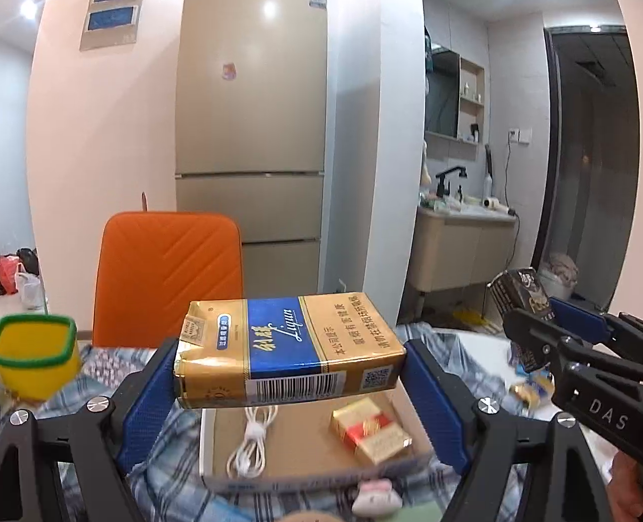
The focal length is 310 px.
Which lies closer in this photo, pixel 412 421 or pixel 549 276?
pixel 412 421

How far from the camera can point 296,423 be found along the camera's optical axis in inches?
13.32

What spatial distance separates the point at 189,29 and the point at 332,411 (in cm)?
110.7

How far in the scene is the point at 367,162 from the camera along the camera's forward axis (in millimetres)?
1274

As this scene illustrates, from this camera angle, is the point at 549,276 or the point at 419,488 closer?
the point at 419,488

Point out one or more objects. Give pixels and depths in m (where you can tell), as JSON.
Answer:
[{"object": "cardboard box", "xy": [292, 445], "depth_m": 0.307}, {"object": "plaid shirt", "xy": [172, 490], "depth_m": 0.217}, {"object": "coiled white cable", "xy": [252, 439]}]

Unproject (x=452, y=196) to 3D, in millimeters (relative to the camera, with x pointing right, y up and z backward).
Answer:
(870, 417, -1872)

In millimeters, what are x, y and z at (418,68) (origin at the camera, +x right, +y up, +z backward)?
(448, 842, -1122)

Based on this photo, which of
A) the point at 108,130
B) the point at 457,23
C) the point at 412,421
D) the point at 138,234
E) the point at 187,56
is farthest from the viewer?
the point at 457,23

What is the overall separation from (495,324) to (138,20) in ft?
9.518

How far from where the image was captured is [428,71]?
121.1 cm

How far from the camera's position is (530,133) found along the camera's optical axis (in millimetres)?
1553

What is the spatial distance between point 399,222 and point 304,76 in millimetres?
733

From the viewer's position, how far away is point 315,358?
102mm

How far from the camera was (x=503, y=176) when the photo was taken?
1830 millimetres

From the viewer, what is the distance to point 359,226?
1394 millimetres

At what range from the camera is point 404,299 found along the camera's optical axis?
202.9 centimetres

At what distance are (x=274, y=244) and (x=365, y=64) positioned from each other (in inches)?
35.61
